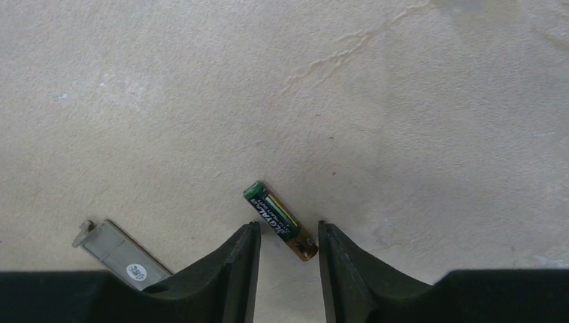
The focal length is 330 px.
Input: Work out which of the spot at pixel (377, 262) and the spot at pixel (328, 183) is closer to the camera.
Output: The spot at pixel (377, 262), I think.
Input: The spot at pixel (343, 149) farther than the spot at pixel (360, 312) by?
Output: The spot at pixel (343, 149) is 7.8 centimetres farther back.
Input: The spot at pixel (377, 262) is how far from the spot at pixel (140, 248)?
Output: The distance is about 12.6 centimetres.
Input: Checking: how far is the spot at pixel (343, 149) from the spot at pixel (441, 6)?
Output: 6.4 centimetres
Input: Quick one: depth of the spot at pixel (441, 6)?
Output: It's about 11.5 centimetres away.
Input: Taking the spot at pixel (534, 233) as the closer one, how much farther is the spot at pixel (140, 248)?
Output: 2.5 centimetres behind.
